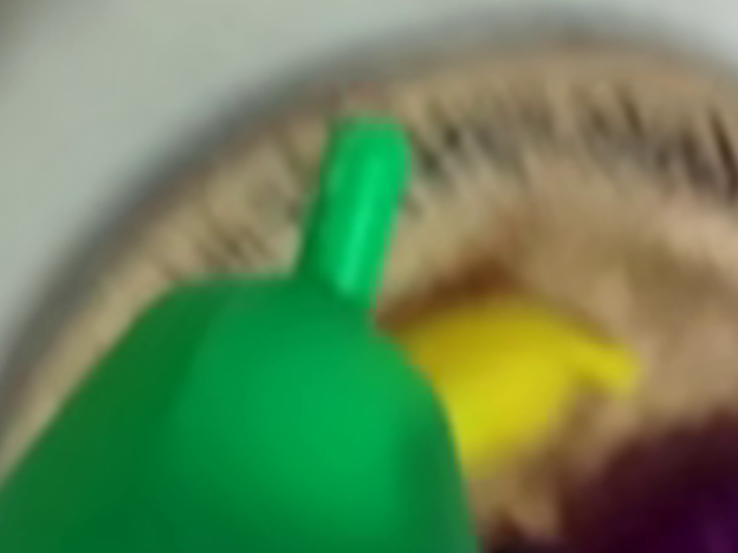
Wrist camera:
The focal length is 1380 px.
Estimate the true distance between the spot at pixel (58, 349) and the spot at pixel (707, 203). Answer in meters.
0.178
the spot at pixel (707, 203) vs the spot at pixel (65, 317), which is further away
spot at pixel (707, 203)
Could you estimate how far the spot at pixel (182, 171) is from the camera? Answer in meters.
0.323
The spot at pixel (619, 473) or the spot at pixel (58, 349), farther from camera?
spot at pixel (619, 473)
Would the spot at pixel (725, 253) be more than 0.16 metres from the camera in this shot? True or false?
true
